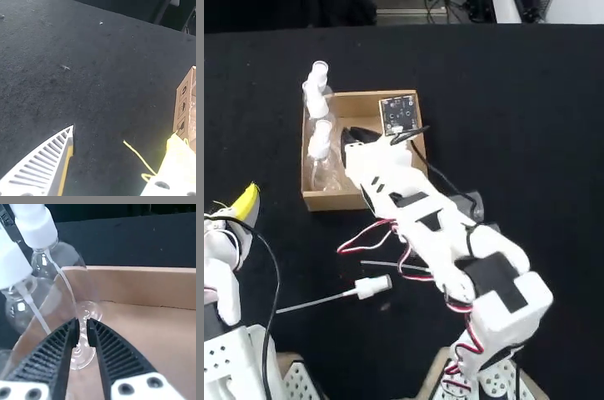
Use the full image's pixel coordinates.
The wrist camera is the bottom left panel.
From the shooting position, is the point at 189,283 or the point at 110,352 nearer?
the point at 110,352

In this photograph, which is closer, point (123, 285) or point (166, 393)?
point (166, 393)

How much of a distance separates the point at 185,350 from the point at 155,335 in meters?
0.03

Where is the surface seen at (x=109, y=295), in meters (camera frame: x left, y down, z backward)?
(-0.013, -0.007, -0.214)

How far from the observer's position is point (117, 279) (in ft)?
0.62

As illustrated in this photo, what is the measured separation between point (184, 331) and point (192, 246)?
11.8 cm

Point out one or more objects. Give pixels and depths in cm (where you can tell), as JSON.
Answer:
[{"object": "cardboard box", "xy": [153, 290], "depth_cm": 18.6}, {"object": "bottle", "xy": [84, 311]}]

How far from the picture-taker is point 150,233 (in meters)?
0.27

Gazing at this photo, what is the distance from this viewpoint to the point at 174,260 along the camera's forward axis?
22.7cm

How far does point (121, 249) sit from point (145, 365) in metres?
0.20

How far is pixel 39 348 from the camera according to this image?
0.333 ft

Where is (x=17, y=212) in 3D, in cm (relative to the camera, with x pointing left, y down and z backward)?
(4.7, -5.2, -10.8)

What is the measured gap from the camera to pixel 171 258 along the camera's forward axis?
23.1 centimetres

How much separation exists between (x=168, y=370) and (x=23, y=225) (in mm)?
156

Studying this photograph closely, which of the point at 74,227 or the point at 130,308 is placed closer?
the point at 130,308

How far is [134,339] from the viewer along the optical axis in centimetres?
18.5

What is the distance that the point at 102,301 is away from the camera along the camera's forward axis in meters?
0.22

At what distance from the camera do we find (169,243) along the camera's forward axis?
0.25 meters
